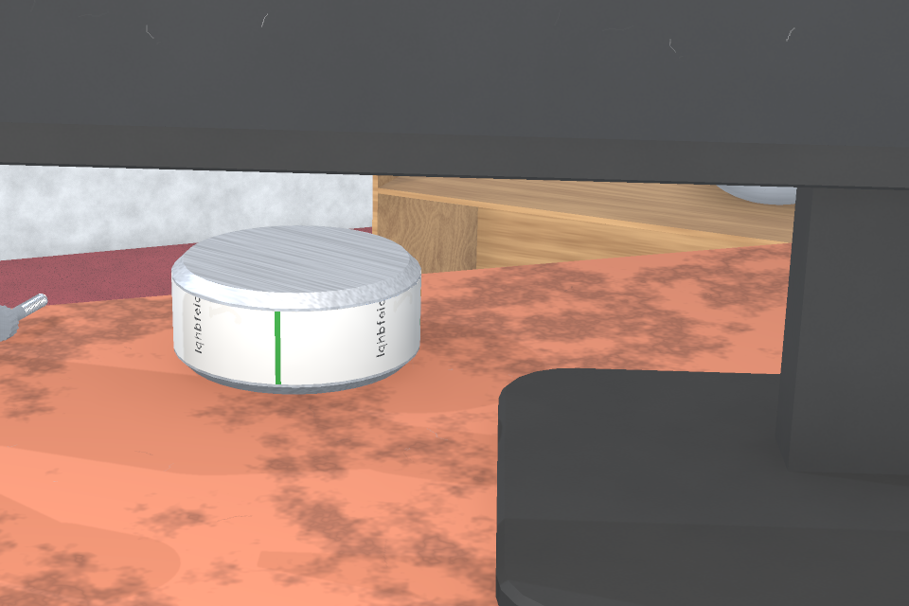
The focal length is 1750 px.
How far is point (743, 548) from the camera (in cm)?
45.1
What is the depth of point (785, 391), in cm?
50.6
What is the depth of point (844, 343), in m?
0.485
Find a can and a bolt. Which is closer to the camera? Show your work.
Can: at (296, 309), depth ~ 55.8 cm
Bolt: at (18, 314), depth ~ 62.0 cm
Compare the depths: 55.8 < 62.0
Closer to the camera: can
